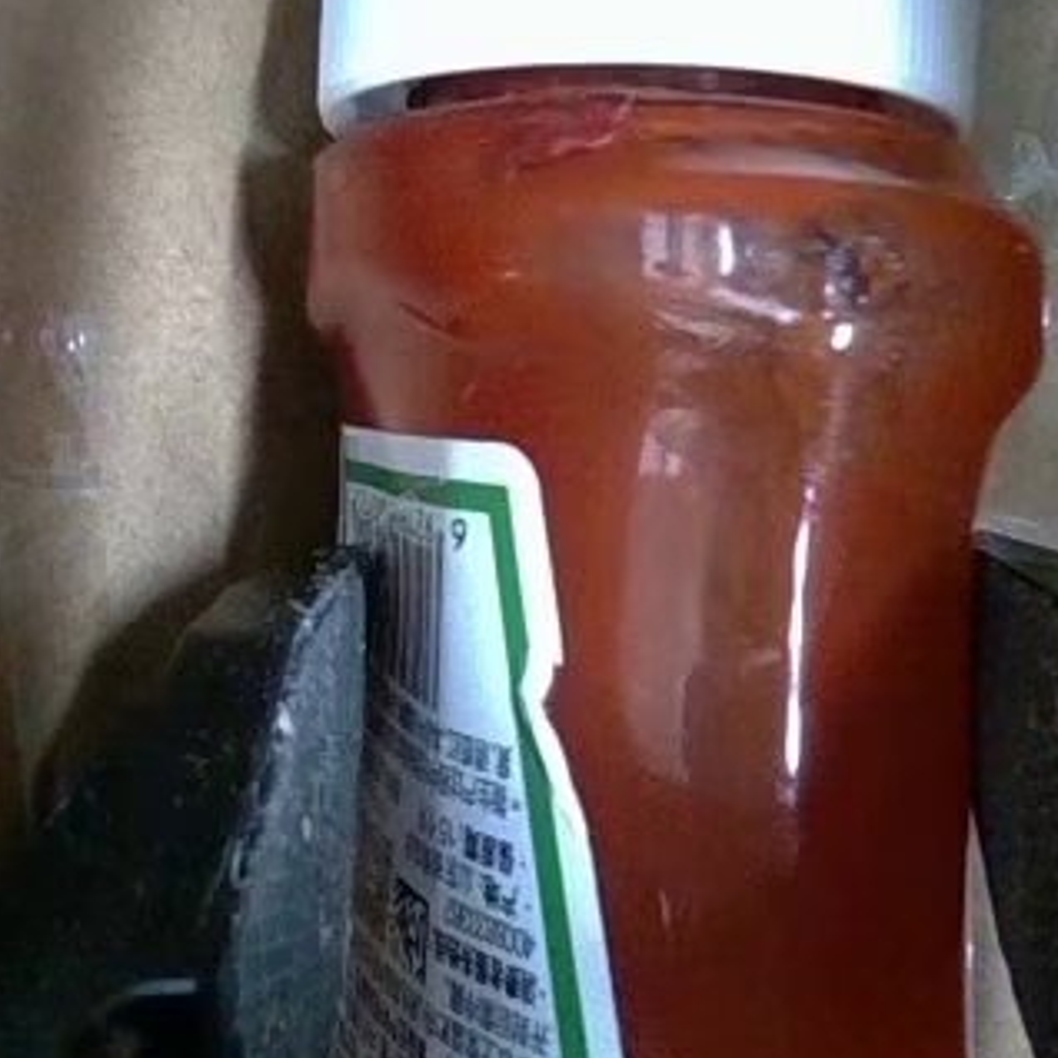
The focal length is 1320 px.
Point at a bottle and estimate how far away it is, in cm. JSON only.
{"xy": [677, 297], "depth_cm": 7.7}
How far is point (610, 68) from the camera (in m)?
0.081
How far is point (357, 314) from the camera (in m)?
0.088
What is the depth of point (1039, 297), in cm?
8.7
